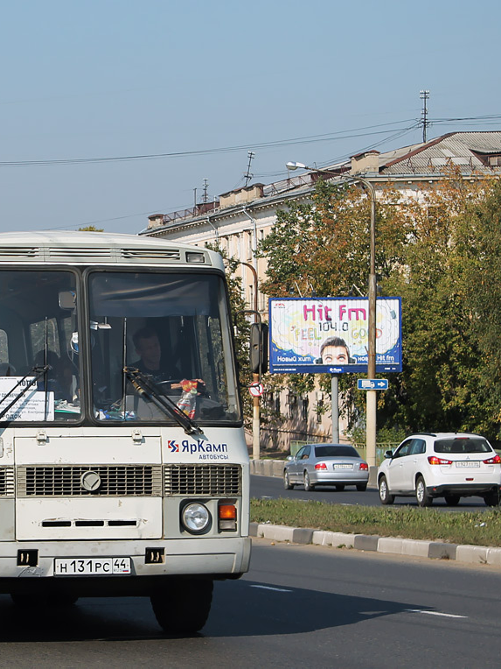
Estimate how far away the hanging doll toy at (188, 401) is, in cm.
960.9
